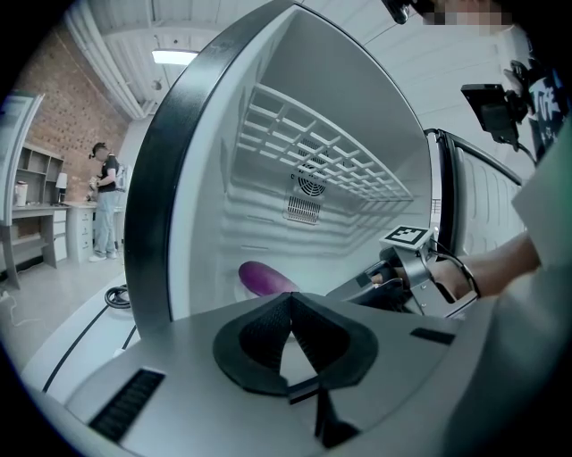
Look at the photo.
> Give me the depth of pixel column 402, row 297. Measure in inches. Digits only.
5.2
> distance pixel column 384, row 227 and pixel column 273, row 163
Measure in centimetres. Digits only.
30.9
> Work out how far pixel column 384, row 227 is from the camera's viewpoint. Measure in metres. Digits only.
0.302
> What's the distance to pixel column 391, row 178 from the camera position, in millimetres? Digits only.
184
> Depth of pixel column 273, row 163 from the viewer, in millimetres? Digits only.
265
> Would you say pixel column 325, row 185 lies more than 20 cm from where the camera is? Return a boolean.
True
